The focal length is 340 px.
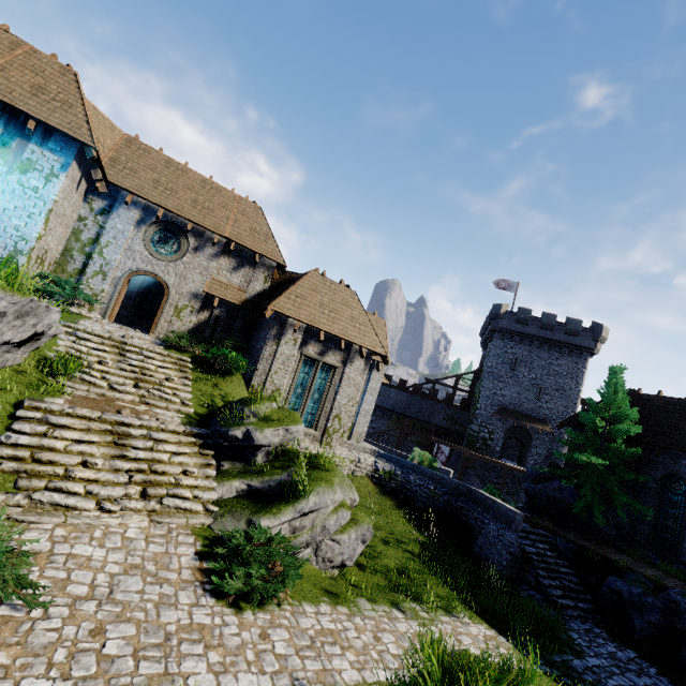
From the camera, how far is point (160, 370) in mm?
12930

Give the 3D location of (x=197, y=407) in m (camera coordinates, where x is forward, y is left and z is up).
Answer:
(12.81, 5.43, -2.42)

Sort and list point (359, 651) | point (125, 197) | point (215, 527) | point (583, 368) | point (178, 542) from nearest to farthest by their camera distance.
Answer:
point (359, 651)
point (178, 542)
point (215, 527)
point (125, 197)
point (583, 368)

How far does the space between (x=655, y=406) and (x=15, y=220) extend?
32.6m

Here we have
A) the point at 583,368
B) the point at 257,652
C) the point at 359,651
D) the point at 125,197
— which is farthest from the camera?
the point at 583,368

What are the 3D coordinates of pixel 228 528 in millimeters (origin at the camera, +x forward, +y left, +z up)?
(8672, 2886, -4702)

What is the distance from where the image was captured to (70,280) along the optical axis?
13055 millimetres

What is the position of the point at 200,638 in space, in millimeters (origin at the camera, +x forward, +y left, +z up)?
(5789, 2397, -4984)

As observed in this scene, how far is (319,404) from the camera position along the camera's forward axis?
700 inches

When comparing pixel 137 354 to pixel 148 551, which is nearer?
pixel 148 551

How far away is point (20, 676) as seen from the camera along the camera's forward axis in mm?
4195

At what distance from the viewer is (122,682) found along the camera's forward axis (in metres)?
4.60

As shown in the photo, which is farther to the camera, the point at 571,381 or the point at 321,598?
the point at 571,381

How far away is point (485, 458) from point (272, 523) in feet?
104

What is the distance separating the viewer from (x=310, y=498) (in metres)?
9.71

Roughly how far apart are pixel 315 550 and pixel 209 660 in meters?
4.92

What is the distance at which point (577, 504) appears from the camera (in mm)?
18062

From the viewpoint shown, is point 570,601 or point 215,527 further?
point 570,601

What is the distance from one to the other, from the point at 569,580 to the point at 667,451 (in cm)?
1032

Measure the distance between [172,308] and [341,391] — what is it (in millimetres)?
9438

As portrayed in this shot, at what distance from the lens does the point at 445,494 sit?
1861 centimetres

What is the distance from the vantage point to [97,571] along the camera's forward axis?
6.28m

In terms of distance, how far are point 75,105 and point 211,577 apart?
55.0 ft
